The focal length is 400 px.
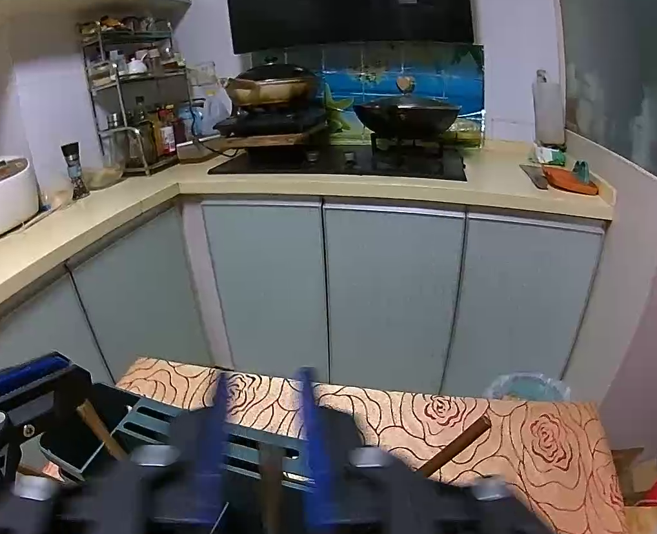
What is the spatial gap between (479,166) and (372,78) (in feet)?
1.730

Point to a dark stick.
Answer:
(269, 482)

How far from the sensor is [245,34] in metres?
1.238

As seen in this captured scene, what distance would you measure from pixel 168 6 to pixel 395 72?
36.48 inches

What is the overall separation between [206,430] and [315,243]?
3.225 ft

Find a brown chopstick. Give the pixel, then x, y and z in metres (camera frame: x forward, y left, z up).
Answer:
(455, 445), at (0.171, -0.064, -0.084)

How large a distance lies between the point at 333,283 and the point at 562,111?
97.5cm

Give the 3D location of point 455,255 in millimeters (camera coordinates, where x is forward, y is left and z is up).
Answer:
(966, -322, 32)

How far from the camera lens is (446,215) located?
931 mm

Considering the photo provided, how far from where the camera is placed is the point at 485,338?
3.440 ft

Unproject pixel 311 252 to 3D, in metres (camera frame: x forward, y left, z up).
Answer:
(1.080, 0.046, 0.039)

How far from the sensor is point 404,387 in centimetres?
120.4

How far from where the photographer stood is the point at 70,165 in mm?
1005

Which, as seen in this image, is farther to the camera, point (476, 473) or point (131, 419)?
point (476, 473)

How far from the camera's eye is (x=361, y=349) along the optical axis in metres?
1.189

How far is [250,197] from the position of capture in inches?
41.50

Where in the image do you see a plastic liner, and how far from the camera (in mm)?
(526, 386), 1012 mm

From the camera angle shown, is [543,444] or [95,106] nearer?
[543,444]

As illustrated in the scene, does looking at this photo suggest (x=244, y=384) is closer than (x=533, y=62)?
Yes

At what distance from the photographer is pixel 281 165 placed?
1.134 m

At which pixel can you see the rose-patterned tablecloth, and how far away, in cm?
(539, 442), 38.0 cm
